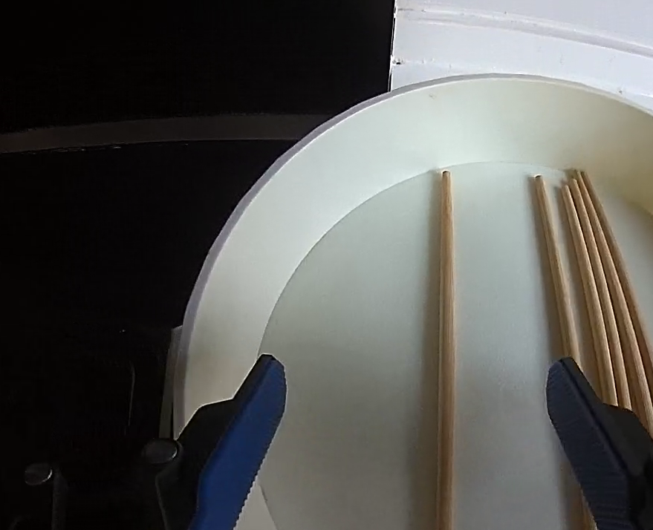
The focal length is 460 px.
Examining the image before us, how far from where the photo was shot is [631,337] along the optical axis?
179 millimetres

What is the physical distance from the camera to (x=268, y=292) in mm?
199

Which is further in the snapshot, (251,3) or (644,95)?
(644,95)

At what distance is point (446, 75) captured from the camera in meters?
0.310

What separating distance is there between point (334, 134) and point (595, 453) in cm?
15.3

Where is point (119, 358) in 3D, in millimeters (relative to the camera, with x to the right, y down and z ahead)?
(-113, 50, 225)

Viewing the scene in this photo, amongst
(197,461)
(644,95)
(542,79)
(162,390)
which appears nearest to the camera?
(197,461)

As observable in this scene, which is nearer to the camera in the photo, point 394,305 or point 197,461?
point 197,461

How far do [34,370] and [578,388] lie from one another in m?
0.266

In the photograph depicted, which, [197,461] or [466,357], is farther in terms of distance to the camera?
[466,357]

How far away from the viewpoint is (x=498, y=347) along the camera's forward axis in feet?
0.630

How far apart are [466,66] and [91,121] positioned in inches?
11.20

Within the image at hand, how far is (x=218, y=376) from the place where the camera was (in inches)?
6.37

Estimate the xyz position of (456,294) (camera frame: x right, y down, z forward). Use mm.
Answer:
(60, 14, 205)

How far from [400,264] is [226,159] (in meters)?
0.138

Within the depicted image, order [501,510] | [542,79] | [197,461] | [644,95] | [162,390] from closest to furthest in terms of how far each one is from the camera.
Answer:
[197,461] < [501,510] < [542,79] < [162,390] < [644,95]

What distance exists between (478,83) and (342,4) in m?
0.081

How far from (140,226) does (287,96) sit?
0.120m

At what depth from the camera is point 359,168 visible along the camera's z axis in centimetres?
21.0

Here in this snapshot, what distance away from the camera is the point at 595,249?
202mm

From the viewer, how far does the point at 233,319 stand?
6.87 inches

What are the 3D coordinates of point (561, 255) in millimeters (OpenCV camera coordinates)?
(118, -4, 208)

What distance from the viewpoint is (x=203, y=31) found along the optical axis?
22.5cm
